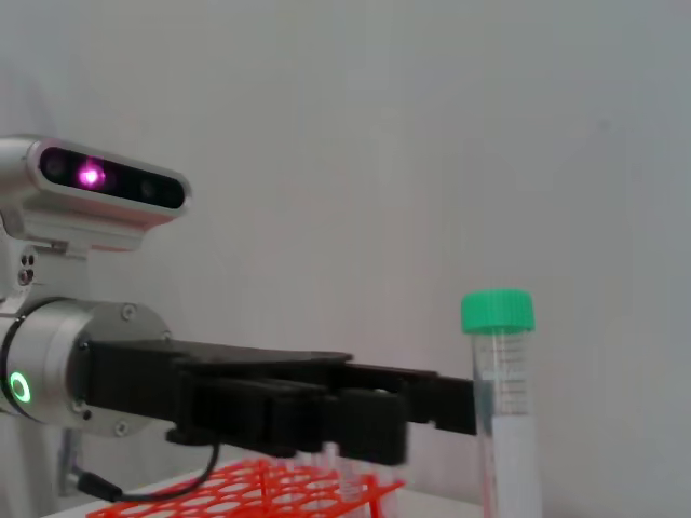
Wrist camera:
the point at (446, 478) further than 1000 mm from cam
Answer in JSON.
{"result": false}

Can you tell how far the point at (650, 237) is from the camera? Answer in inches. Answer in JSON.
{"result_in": 19.6}

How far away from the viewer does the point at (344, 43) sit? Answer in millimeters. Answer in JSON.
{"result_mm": 700}

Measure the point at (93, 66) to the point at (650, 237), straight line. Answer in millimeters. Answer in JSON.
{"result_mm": 937}

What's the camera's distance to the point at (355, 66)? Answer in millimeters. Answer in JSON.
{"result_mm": 691}

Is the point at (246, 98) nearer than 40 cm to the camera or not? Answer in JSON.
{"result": false}

